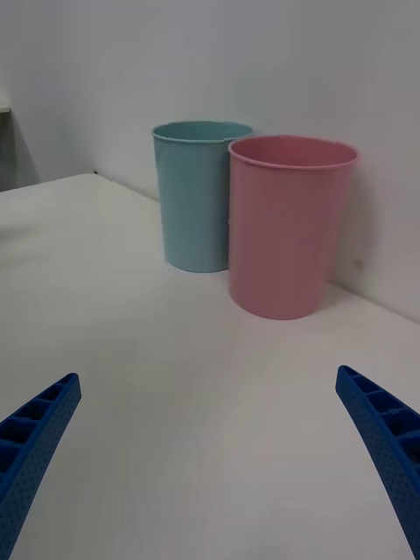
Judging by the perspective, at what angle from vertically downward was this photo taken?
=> 56°
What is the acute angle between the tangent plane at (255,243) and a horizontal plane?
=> 89°
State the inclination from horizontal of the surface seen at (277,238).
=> 89°
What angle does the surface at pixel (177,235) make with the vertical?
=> 3°
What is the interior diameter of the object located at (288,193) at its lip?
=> 15.2 cm
